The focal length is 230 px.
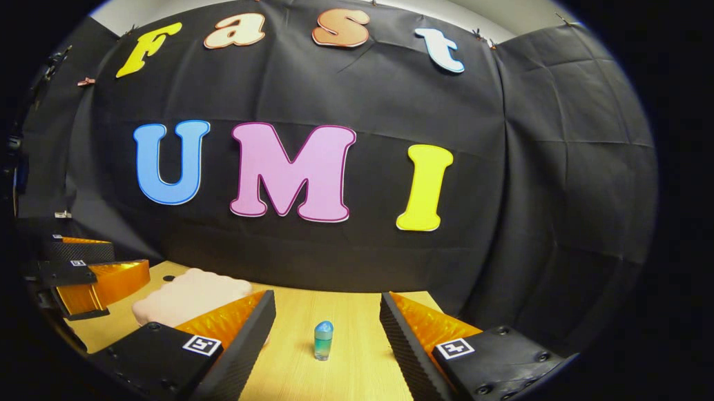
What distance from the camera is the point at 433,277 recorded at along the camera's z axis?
0.75 meters

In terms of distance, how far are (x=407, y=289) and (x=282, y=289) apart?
0.45 metres

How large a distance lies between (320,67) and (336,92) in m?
0.11

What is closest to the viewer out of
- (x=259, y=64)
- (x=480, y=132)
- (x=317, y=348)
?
(x=317, y=348)

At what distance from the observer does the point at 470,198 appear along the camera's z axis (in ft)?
2.32

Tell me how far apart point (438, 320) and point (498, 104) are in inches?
37.82

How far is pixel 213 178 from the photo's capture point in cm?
54.2

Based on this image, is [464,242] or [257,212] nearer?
[257,212]

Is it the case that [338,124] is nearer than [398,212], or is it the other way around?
[338,124]

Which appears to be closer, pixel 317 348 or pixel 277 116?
pixel 317 348

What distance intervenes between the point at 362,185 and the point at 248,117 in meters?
0.40

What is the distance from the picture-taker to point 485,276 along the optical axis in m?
0.75

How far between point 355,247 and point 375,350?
0.36 meters

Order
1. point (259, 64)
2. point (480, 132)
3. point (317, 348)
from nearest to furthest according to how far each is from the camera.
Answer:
point (317, 348) < point (259, 64) < point (480, 132)

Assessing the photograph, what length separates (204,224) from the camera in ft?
1.88

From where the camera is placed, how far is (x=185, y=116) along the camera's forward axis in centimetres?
48.3

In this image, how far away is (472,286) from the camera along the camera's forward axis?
30.82 inches

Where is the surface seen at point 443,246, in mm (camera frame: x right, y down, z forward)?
(308, 183, 723)

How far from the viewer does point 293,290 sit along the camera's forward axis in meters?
0.70

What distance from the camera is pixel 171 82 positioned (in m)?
0.44

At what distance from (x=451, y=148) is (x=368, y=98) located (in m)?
0.32

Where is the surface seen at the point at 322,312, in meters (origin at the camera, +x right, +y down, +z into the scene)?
(-0.095, 0.390, 0.594)

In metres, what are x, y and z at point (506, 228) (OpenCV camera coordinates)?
(0.582, 0.124, 0.706)
